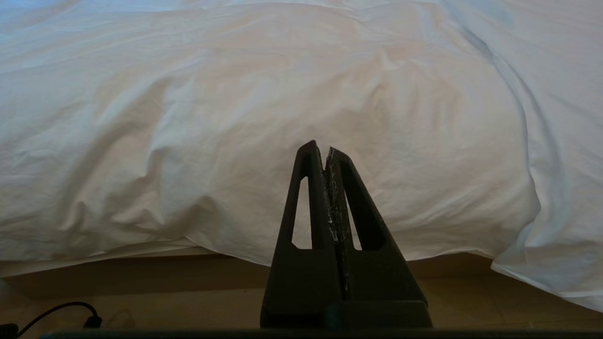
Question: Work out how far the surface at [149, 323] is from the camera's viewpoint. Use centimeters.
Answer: That's 75.7 centimeters.

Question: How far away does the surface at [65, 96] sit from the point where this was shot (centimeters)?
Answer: 37.9 centimeters from the camera.

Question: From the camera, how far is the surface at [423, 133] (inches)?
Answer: About 15.4 inches from the camera.

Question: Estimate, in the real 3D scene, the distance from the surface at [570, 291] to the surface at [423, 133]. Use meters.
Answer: ~0.286 meters

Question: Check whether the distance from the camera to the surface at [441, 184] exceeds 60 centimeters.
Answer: no

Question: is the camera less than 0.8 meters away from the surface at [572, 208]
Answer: yes

